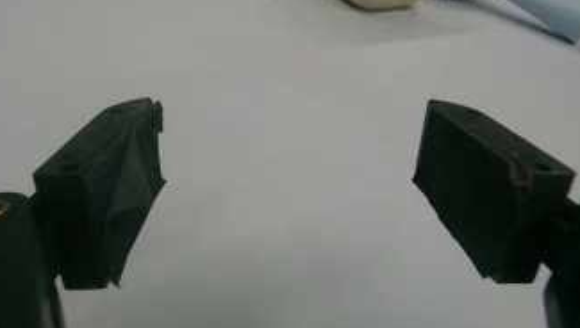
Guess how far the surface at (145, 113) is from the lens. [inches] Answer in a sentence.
The surface at (145, 113) sits 3.8 in from the camera.
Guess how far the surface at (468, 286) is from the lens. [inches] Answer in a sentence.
The surface at (468, 286) sits 6.1 in from the camera.
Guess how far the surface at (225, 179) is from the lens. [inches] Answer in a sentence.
The surface at (225, 179) sits 6.7 in from the camera.
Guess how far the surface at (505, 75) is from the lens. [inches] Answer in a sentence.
The surface at (505, 75) sits 11.6 in from the camera.
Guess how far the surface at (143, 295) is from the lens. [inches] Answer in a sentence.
The surface at (143, 295) sits 5.0 in from the camera.
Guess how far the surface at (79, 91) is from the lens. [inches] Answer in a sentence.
The surface at (79, 91) sits 7.6 in from the camera.
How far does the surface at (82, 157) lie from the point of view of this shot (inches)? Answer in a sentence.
The depth of the surface at (82, 157) is 2.9 in.
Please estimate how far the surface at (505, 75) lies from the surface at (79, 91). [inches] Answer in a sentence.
The surface at (505, 75) and the surface at (79, 91) sit about 11.5 in from each other.
